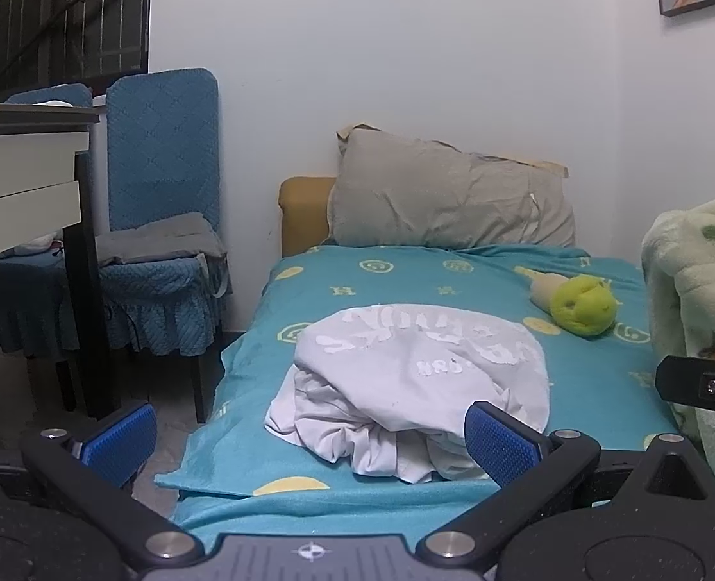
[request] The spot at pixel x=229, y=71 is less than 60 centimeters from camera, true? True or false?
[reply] false
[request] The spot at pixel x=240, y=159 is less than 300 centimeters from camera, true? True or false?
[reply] true
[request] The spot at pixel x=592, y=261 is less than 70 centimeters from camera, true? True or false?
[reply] false
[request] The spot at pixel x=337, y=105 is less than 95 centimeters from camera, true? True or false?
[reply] false
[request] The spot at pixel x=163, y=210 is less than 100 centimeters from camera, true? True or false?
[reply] false
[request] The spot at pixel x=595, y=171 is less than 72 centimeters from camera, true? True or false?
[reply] false
